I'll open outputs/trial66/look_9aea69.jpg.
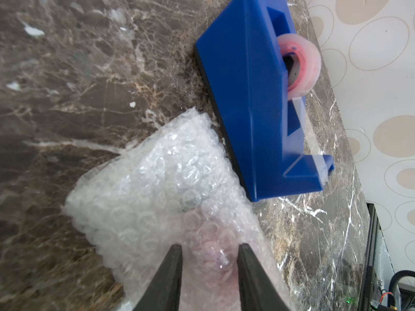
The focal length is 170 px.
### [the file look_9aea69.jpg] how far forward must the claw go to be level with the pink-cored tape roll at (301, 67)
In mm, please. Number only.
76

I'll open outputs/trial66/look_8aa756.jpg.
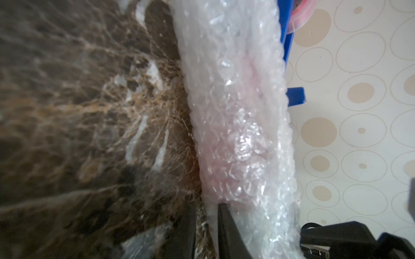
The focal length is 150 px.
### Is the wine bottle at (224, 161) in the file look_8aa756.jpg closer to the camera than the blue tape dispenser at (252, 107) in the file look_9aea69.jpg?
yep

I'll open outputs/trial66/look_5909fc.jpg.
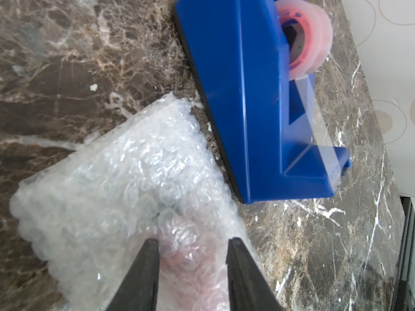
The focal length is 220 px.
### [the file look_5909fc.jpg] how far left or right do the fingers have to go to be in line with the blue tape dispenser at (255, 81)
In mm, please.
38 to the right

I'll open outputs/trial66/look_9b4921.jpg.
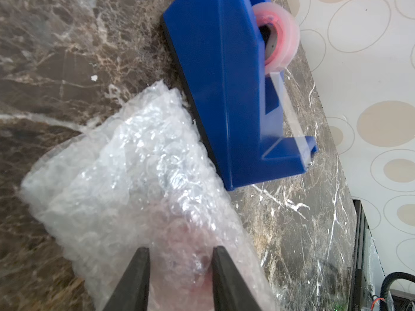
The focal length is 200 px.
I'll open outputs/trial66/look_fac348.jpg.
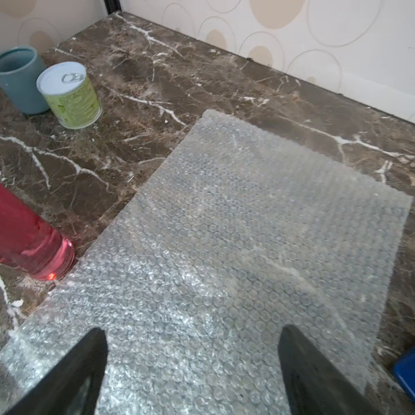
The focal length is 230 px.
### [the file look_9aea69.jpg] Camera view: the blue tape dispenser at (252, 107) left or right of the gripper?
right

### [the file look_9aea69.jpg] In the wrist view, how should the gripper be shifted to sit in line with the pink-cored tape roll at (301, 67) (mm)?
66 to the right / 84 up

